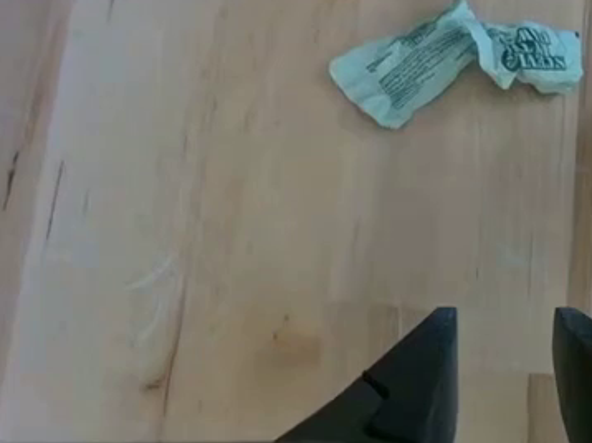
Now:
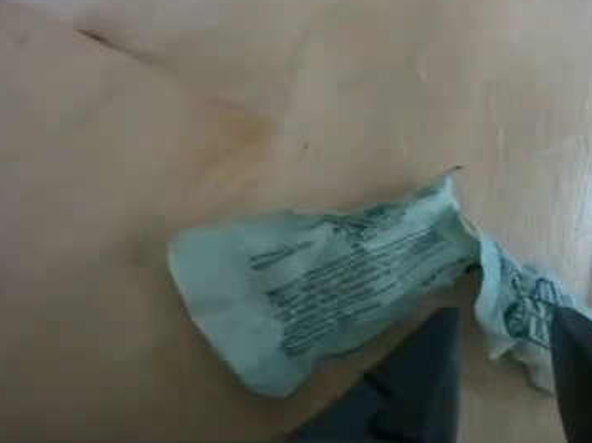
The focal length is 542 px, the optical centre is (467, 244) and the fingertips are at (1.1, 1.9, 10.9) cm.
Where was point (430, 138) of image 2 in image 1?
out of view
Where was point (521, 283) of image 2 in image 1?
[507, 37]
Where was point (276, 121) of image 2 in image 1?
out of view
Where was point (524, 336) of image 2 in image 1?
[519, 67]
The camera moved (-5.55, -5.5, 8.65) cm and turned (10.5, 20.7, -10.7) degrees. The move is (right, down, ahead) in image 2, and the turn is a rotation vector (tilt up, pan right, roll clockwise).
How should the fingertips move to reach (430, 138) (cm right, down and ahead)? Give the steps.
In image 1: out of view, so can't triangulate
Estimated depth ≈ 12.1 cm
Right of the camera = (x − centre x) × depth / focal length = (430 − 467) × 12.1 / 542 = -0.8 cm
Down from the camera = (y − centre y) × depth / focal length = (138 − 244) × 12.1 / 542 = -2.4 cm
Offset = (right, down, depth) − fingertips = (-0.8, -2.4, 12.1) − (1.1, 1.9, 10.9) = (-1.9, -4.3, 1.2) cm
Between the fingers? no
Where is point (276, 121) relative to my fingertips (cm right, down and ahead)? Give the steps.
In image 1: out of view, so can't triangulate
Estimated depth ≈ 10.0 cm
Right of the camera = (x − centre x) × depth / focal length = (276 − 467) × 10.0 / 542 = -3.5 cm
Down from the camera = (y − centre y) × depth / focal length = (121 − 244) × 10.0 / 542 = -2.3 cm
Offset = (right, down, depth) − fingertips = (-3.5, -2.3, 10.0) − (1.1, 1.9, 10.9) = (-4.6, -4.2, -0.9) cm
Between the fingers? no
